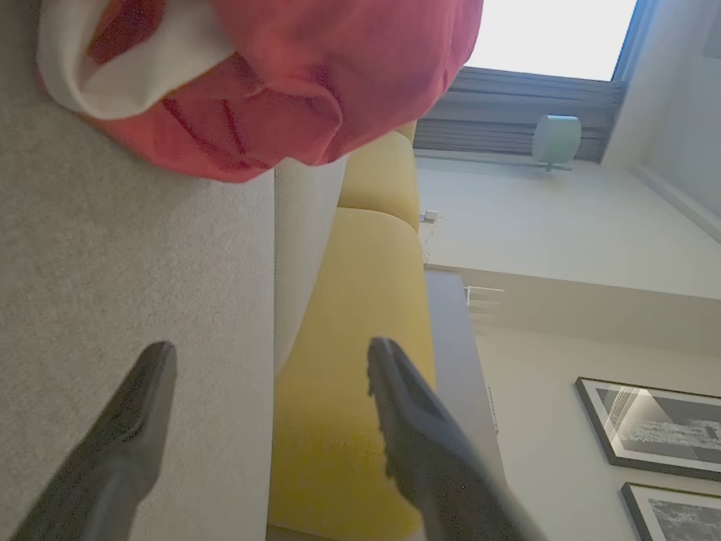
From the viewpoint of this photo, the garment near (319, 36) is 12.9cm away.
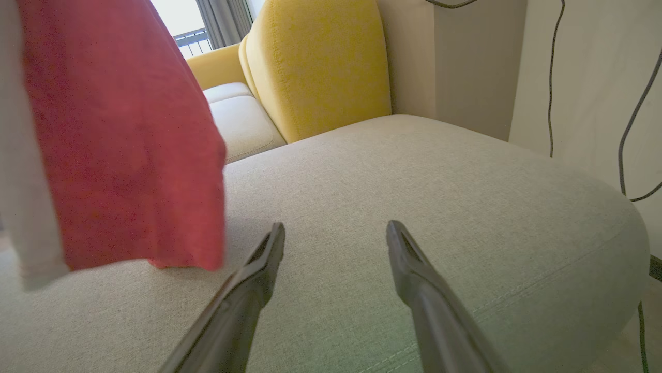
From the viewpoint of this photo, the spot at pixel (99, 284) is 28.1cm away.
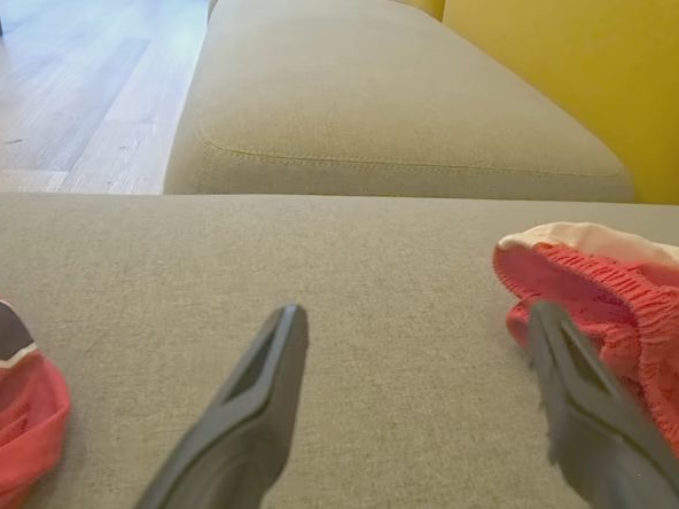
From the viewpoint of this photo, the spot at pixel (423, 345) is 27.3cm away.
